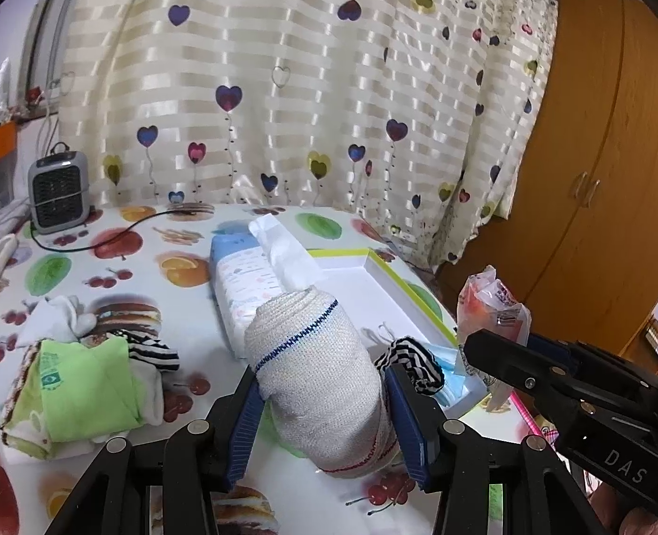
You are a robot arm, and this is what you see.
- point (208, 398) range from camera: 215 mm
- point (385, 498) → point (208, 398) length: 173 mm
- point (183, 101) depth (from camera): 481 mm
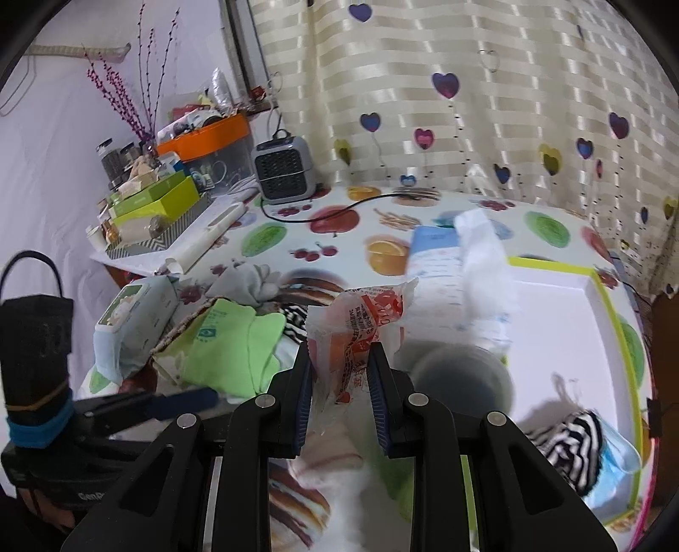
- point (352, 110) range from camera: 484 mm
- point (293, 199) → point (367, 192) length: 149 mm
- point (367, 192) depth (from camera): 490 mm
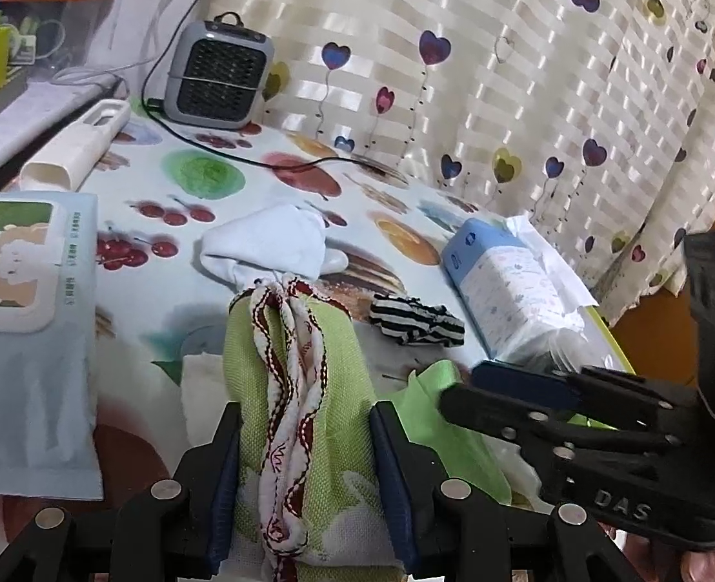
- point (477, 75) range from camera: 625 mm
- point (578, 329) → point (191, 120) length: 477 mm
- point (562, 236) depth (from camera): 923 mm
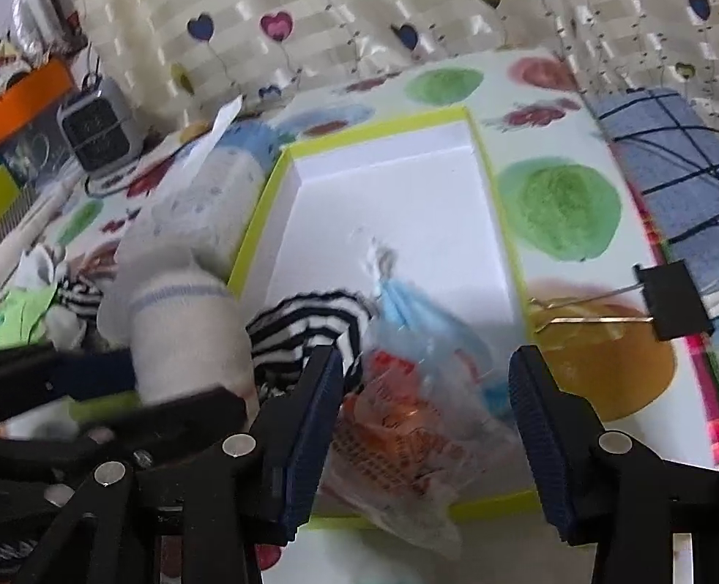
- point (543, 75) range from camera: 381 mm
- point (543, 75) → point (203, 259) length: 358 mm
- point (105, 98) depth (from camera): 517 mm
